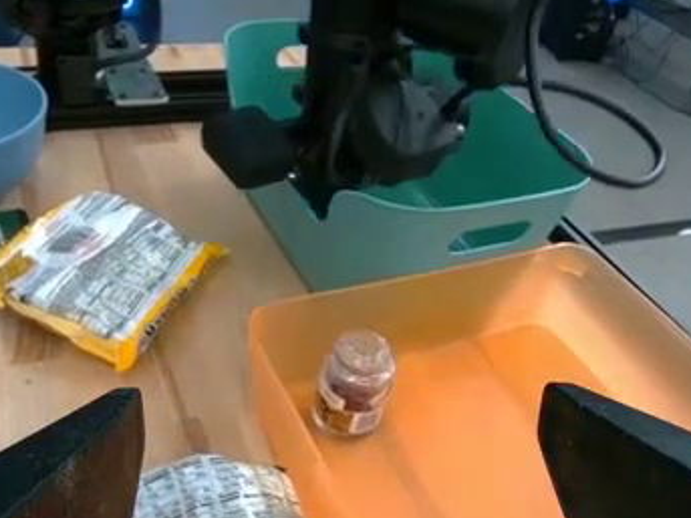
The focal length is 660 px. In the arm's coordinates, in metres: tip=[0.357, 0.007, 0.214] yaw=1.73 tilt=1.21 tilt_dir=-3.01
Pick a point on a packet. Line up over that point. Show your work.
Packet: pixel (95, 271)
Spot straight below the gripper: below the picture
Gap right in the picture ≈ -0.125 m
Gap up in the picture ≈ 0.255 m
Picture right, in the arm's axes = (cos(yaw), sin(yaw)) = (cos(1.73), sin(1.73)) = (-0.159, 0.987)
Picture up, in the arm's axes = (-sin(yaw), cos(yaw)) = (-0.987, -0.159)
Move = gap right * picture right + gap up * picture up = -0.125 * (-0.159, 0.987) + 0.255 * (-0.987, -0.159) = (-0.232, -0.164) m
Goal = tip + move = (0.357, 0.007) + (-0.232, -0.164) = (0.125, -0.157) m
Length of the move = sqrt((-0.232)^2 + (-0.164)^2) = 0.284 m
Lined up to begin with (within 0.02 m)? 0.284 >= 0.02, so no
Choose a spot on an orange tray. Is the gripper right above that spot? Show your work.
Orange tray: pixel (428, 496)
Spot straight below the gripper: below the picture
Gap right in the picture ≈ 0.079 m
Gap up in the picture ≈ 0.138 m
Picture right, in the arm's axes = (cos(yaw), sin(yaw)) = (cos(1.73), sin(1.73)) = (-0.159, 0.987)
Picture up, in the arm's axes = (-sin(yaw), cos(yaw)) = (-0.987, -0.159)
Move = gap right * picture right + gap up * picture up = 0.079 * (-0.159, 0.987) + 0.138 * (-0.987, -0.159) = (-0.149, 0.056) m
Goal = tip + move = (0.357, 0.007) + (-0.149, 0.056) = (0.208, 0.063) m
Length of the move = sqrt((-0.149)^2 + 0.056^2) = 0.159 m
Lined up (within 0.02 m)? 0.159 >= 0.02, so no
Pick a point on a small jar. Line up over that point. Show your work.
Small jar: pixel (355, 377)
Spot straight below the gripper: below the picture
Gap right in the picture ≈ 0.033 m
Gap up in the picture ≈ 0.173 m
Picture right, in the arm's axes = (cos(yaw), sin(yaw)) = (cos(1.73), sin(1.73)) = (-0.159, 0.987)
Picture up, in the arm's axes = (-sin(yaw), cos(yaw)) = (-0.987, -0.159)
Move = gap right * picture right + gap up * picture up = 0.033 * (-0.159, 0.987) + 0.173 * (-0.987, -0.159) = (-0.176, 0.005) m
Goal = tip + move = (0.357, 0.007) + (-0.176, 0.005) = (0.181, 0.012) m
Length of the move = sqrt((-0.176)^2 + 0.005^2) = 0.176 m
Lined up to begin with (within 0.02 m)? 0.176 >= 0.02, so no
